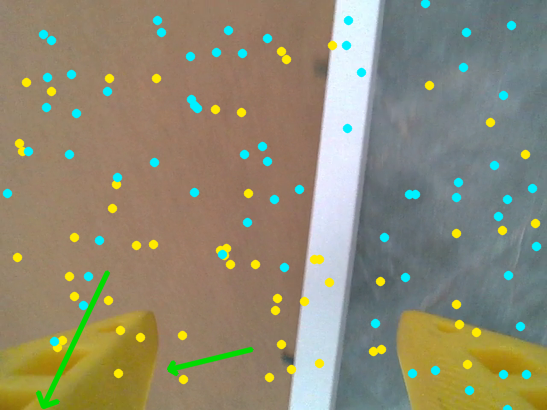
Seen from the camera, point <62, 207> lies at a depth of two hundred twenty-eight millimetres.
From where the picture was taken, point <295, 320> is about one hundred seventy-two millimetres away.
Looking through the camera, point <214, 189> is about one hundred eighty-nine millimetres away.
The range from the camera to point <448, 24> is one hundred fifty millimetres.
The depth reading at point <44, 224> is two hundred thirty-four millimetres.
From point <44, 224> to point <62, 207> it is twenty-one millimetres.
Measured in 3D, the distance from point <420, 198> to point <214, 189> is one hundred eight millimetres.
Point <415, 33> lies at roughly one hundred fifty-four millimetres from the camera.
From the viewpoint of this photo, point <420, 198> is one hundred fifty-five millimetres away.
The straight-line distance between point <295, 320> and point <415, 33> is one hundred fifty-one millimetres.
